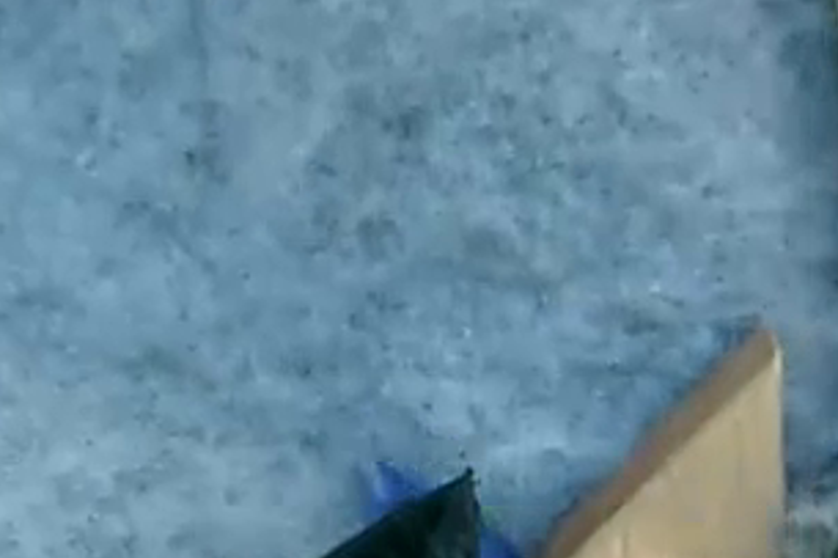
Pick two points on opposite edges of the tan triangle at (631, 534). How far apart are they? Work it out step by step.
Real size ≈ 2.2 cm
Edge pixels: (544, 537), (780, 530)
Size in the image = √((780 − 544)² + (537 − 530)²) = 236 px
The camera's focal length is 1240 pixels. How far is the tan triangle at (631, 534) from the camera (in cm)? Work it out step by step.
Distance from the camera = focal length × real size ÷ size in the image = 1240 × 2.2 ÷ 236 = 11.6 cm
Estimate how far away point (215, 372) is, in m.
0.109
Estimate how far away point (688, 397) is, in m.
0.110
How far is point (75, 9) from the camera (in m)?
0.093
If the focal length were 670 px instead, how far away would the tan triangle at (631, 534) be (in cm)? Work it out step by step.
Distance from the camera = focal length × real size ÷ size in the image = 670 × 2.2 ÷ 236 = 6.2 cm
